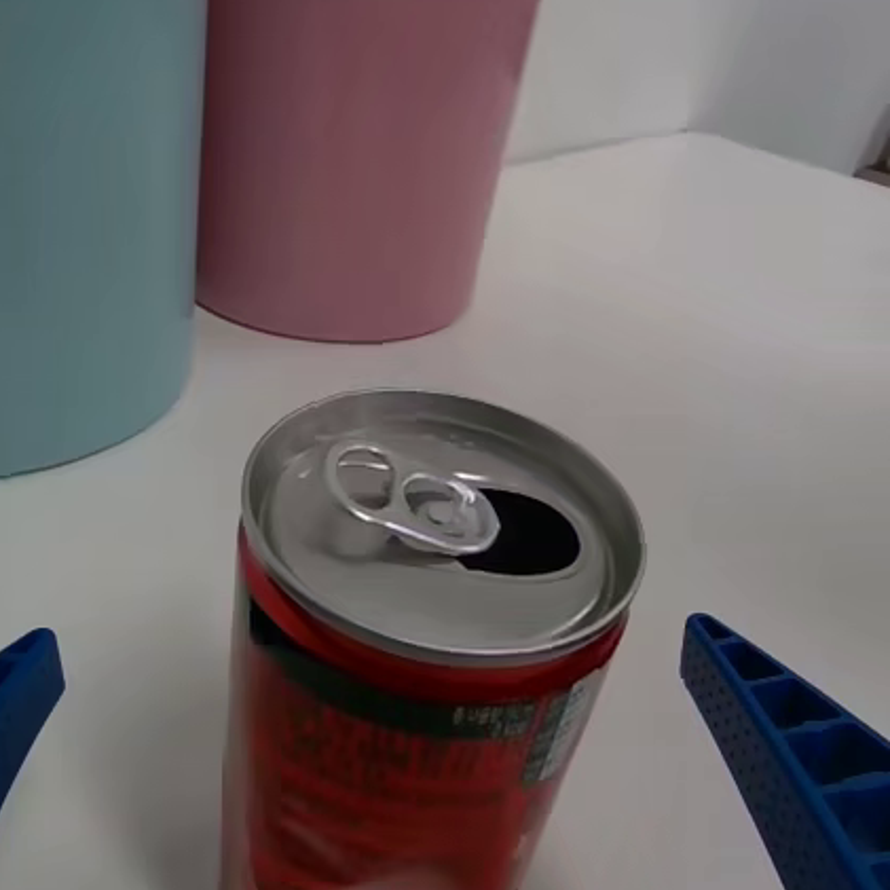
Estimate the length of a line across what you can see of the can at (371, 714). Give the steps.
True size: about 4.7 cm
Edge pixels: (230, 705), (583, 728)
Size in pixels = sqrt((583 - 230)^2 + (728 - 705)^2) = 354 px
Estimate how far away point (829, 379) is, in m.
0.387
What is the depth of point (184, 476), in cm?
27.1
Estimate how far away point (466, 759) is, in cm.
9.7
